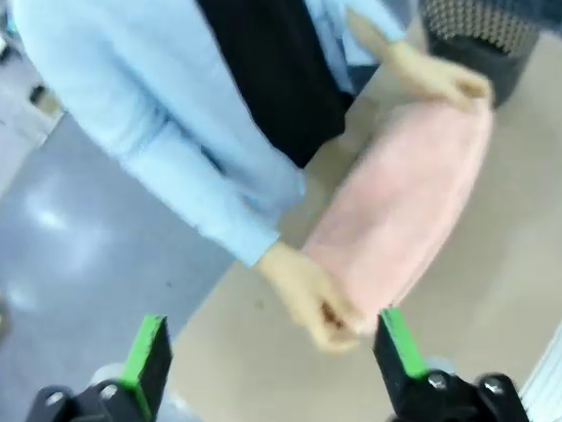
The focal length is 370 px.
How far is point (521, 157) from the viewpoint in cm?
62.9

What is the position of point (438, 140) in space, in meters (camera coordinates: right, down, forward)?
(0.244, -0.110, 0.536)

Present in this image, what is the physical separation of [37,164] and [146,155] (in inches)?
107.41

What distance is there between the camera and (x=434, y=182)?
1.680 ft

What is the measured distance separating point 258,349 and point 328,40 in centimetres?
58.6

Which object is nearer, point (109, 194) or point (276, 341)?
point (276, 341)

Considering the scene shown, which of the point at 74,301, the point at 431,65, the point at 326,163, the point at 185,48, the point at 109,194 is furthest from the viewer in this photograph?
the point at 109,194

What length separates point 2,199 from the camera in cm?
254.6

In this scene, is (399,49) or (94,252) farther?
(94,252)

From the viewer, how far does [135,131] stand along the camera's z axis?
44.7cm

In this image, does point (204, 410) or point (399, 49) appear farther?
point (204, 410)

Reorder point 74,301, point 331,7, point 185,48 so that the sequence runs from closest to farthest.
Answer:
1. point 185,48
2. point 331,7
3. point 74,301

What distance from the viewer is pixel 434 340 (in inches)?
22.53

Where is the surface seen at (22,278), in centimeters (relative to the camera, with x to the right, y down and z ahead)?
(-180.4, 46.5, 212.1)

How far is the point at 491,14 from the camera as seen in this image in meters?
0.636

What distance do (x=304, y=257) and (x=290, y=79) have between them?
11.92 inches

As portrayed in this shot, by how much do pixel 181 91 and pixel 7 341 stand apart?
2.553 meters

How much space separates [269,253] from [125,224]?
5.661 feet

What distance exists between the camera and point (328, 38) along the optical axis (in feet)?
2.077

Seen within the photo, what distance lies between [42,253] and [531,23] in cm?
271.0

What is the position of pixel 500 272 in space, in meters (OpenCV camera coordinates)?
(0.391, 0.107, 0.574)

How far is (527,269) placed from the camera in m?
0.559

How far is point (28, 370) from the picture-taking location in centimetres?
182.8
